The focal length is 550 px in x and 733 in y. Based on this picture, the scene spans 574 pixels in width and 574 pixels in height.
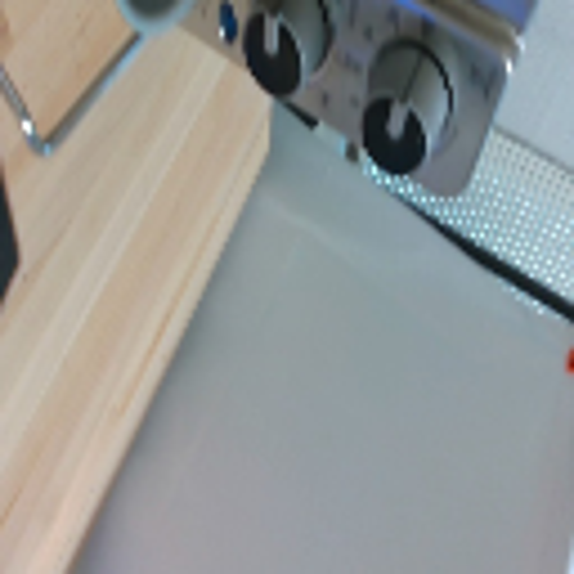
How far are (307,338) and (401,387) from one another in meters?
0.140

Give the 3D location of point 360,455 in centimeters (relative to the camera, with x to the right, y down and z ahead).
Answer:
(9.6, 16.7, 72.8)

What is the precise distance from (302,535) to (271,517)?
4.2 cm

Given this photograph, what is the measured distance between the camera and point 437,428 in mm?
760

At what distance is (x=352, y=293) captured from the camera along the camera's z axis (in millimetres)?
807

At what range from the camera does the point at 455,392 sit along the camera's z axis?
2.571ft

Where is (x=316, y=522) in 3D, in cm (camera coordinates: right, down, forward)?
(3.5, 22.0, 68.8)

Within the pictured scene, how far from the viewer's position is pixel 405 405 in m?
0.762

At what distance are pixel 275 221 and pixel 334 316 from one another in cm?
13.8

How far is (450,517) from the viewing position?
72.2 centimetres

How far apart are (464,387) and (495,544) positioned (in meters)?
0.158

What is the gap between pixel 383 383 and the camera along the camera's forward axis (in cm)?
76.8

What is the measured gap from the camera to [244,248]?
79.9 centimetres

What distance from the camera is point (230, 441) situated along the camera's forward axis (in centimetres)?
70.1

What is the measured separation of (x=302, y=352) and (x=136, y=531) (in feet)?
0.882

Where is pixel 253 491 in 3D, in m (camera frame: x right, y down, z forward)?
(-0.043, 0.190, 0.686)

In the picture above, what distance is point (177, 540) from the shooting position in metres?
0.653

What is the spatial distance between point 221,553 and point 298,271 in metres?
0.306
